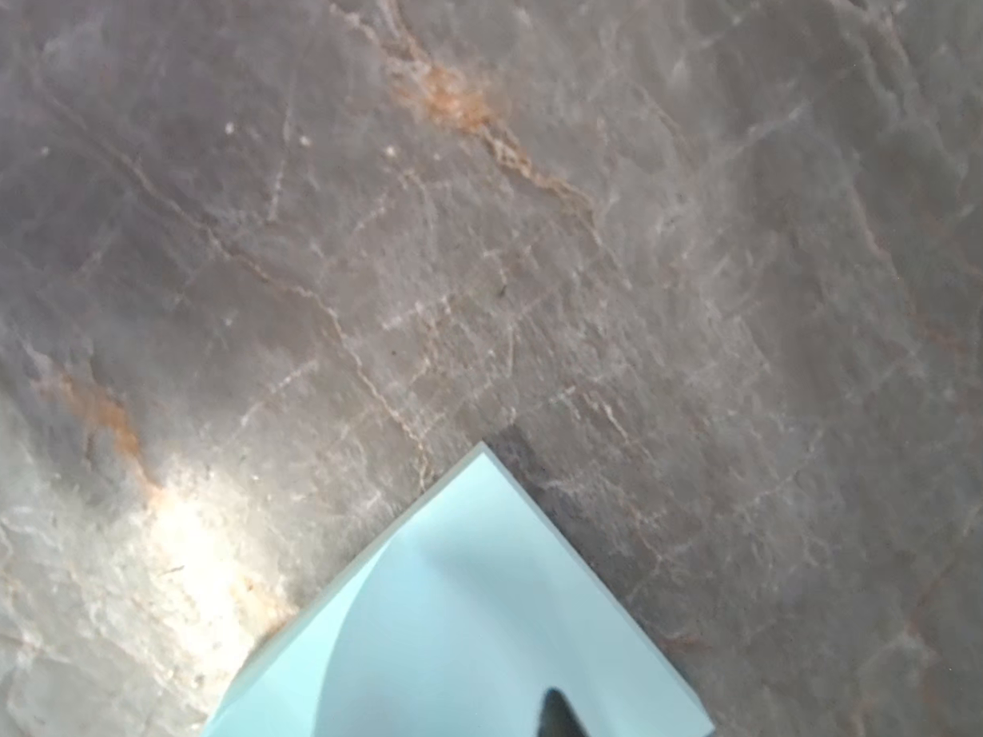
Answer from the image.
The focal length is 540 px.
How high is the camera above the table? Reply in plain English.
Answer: The camera is at 11.9 cm.
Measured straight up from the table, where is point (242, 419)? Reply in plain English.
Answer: Its height is 0.0 cm.
